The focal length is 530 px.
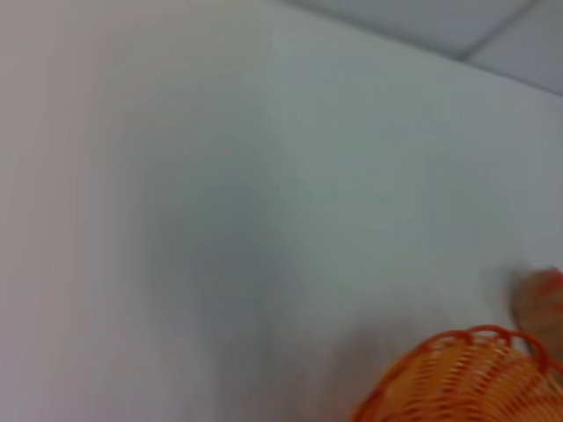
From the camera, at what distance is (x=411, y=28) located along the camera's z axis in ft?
1.461

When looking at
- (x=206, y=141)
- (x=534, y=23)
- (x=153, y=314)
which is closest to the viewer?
(x=153, y=314)

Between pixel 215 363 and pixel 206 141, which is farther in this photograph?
pixel 206 141

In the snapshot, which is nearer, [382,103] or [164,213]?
[164,213]

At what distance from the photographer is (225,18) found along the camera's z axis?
1.044 ft

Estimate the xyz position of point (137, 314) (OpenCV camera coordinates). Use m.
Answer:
(-0.055, 0.040, 0.214)

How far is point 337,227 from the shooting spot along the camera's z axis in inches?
11.96

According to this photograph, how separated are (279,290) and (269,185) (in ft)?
0.194

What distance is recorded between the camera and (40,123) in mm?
223

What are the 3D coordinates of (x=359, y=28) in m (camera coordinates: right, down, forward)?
(0.062, -0.138, 0.403)

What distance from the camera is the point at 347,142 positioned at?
1.117 feet

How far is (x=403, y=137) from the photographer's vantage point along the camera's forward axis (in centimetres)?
38.1

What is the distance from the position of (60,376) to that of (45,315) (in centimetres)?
2.2

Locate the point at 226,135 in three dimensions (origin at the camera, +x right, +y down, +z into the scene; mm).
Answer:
(-26, -41, 282)

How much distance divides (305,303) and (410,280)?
87mm

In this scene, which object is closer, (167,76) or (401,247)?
(167,76)

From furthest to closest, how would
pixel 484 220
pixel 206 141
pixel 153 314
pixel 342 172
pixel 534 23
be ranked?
pixel 534 23
pixel 484 220
pixel 342 172
pixel 206 141
pixel 153 314

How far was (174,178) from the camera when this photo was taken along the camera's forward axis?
25.1 cm

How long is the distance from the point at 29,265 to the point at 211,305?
0.075 metres

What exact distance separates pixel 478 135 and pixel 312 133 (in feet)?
0.631

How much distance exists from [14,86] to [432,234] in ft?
0.844

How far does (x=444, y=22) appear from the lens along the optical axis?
448mm

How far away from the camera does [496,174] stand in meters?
0.441
